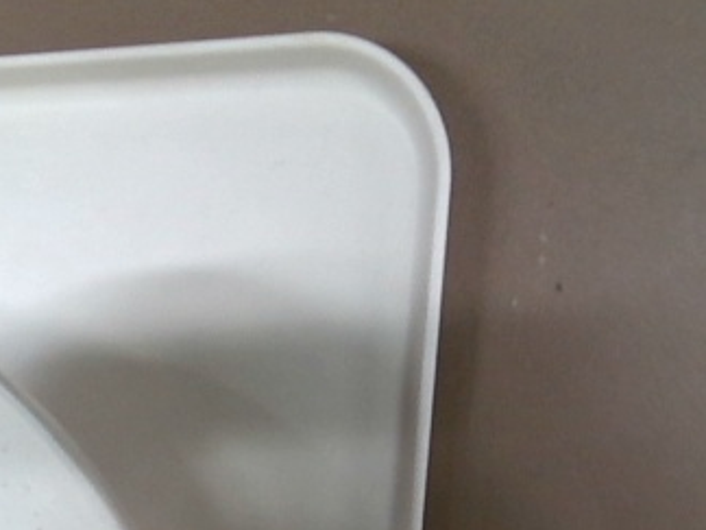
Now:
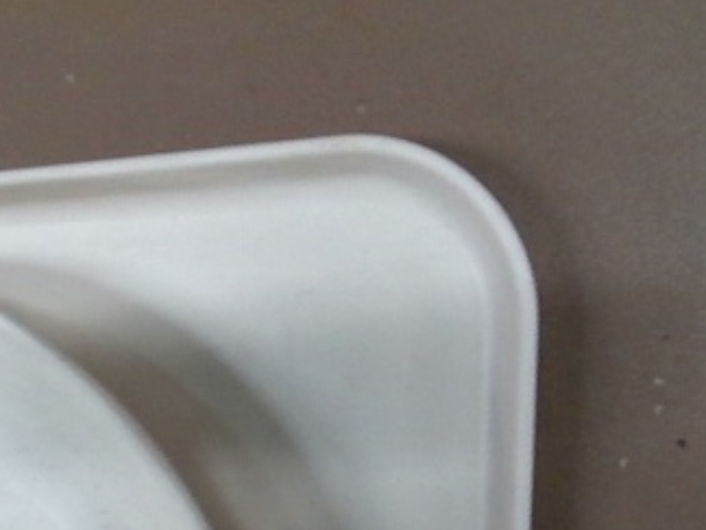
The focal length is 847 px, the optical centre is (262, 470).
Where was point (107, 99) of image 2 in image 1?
[131, 0]
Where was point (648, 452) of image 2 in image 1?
[533, 291]
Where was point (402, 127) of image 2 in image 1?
[361, 31]
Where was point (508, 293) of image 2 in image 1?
[433, 162]
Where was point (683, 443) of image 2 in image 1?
[559, 284]
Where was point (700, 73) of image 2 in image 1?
out of view
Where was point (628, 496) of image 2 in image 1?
[517, 325]
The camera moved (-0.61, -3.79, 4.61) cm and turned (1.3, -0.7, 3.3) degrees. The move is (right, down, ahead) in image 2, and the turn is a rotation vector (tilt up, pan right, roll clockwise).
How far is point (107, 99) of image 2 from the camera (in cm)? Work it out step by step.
Match in image 1: (131, 0)
Lens distortion: small
Corrected for the turn = (131, 0) rotated by (-1.3, 0.7, -3.3) degrees = (117, 34)
Disparity in y = 34 - 99 = -65 px
Pixels from centre = 34 - 470 = -436 px
Depth = (focal length × move down - pixels from centre × move ahead) / disparity = (847 × (-3.79) - (-436) × 4.61) / (-65) = (-3210.13 - (-2009.96)) / (-65) = -1200.17 / (-65) = 18.5 cm
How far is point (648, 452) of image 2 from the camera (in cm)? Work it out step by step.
Match in image 1: (533, 291)
Lens distortion: small
Corrected for the turn = (533, 291) rotated by (-1.3, 0.7, -3.3) degrees = (533, 295)
Disparity in y = 295 - 452 = -157 px
Pixels from centre = 295 - 470 = -175 px
Depth = (focal length × move down - pixels from centre × move ahead) / disparity = (847 × (-3.79) - (-175) × 4.61) / (-157) = (-3210.13 - (-806.75)) / (-157) = -2403.38 / (-157) = 15.3 cm
